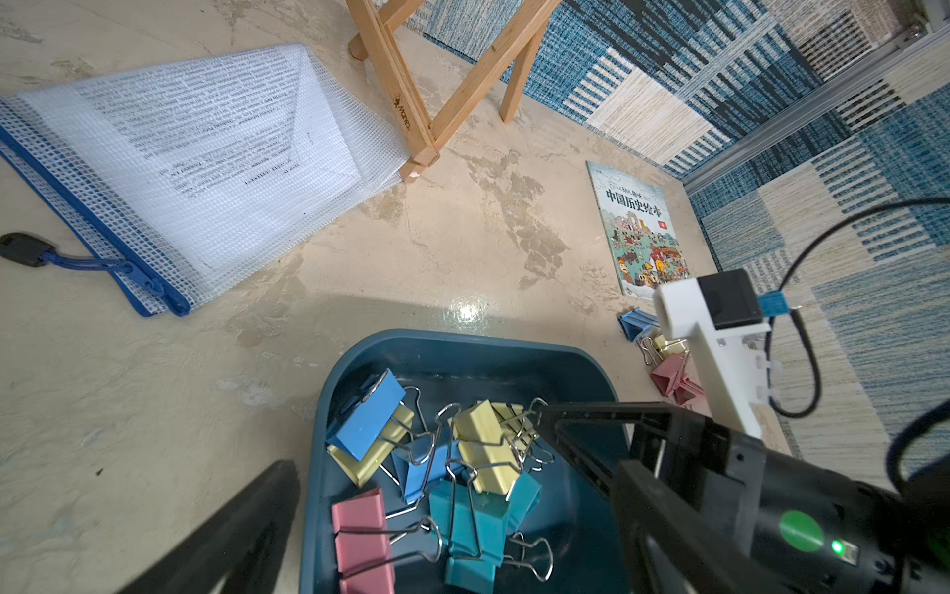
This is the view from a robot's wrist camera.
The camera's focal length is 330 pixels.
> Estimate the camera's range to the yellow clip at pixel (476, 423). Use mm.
232 millimetres
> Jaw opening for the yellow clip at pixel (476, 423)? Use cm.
3.3 centimetres
